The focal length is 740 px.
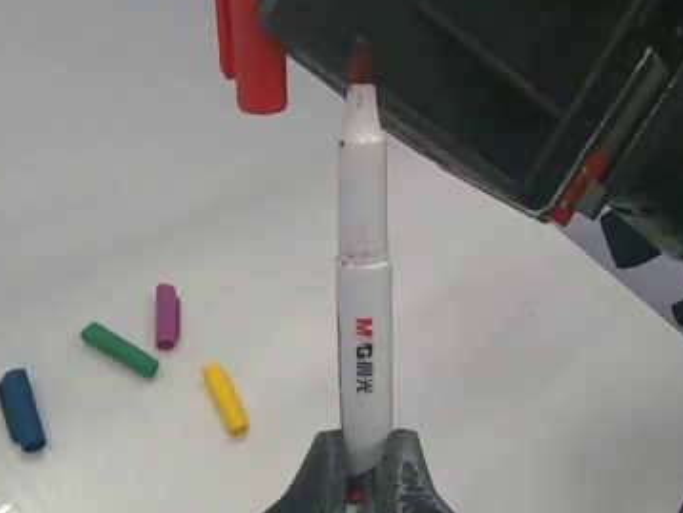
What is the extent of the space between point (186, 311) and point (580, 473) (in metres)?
0.28

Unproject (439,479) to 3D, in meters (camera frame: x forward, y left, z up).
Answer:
(0.425, -0.058, -0.131)

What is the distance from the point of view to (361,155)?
121 mm

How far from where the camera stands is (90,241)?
0.46 meters

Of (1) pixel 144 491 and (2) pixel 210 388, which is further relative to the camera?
(2) pixel 210 388

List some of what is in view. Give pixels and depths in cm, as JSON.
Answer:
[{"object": "red cap", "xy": [247, 2], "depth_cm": 15.7}]

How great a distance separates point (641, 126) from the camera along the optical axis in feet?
0.62

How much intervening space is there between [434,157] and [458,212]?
46.0cm

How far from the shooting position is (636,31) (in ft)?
0.61

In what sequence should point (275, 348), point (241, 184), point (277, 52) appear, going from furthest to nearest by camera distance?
1. point (241, 184)
2. point (275, 348)
3. point (277, 52)

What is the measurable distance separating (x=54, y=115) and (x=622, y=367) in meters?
0.46

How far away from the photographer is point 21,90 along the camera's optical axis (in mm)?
536

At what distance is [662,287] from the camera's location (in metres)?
0.69

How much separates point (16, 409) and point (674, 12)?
0.32m

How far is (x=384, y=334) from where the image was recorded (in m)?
0.13

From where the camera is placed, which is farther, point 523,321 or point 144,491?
point 523,321

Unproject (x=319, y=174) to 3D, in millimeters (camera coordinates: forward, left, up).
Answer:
(605, 16, 64)

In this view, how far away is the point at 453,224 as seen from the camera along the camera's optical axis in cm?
63.1
